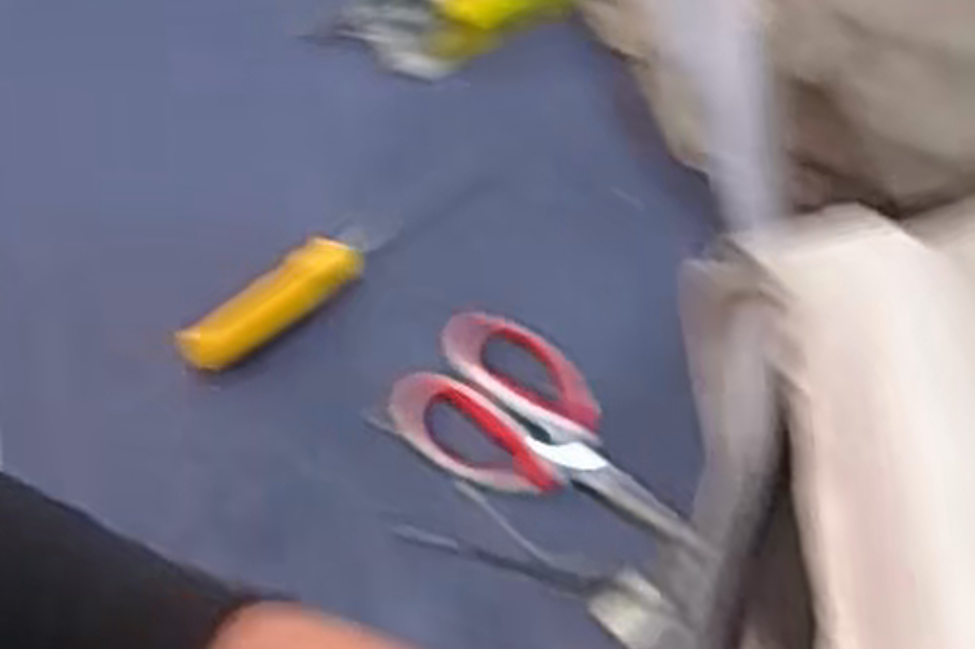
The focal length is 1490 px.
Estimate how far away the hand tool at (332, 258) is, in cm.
91.1
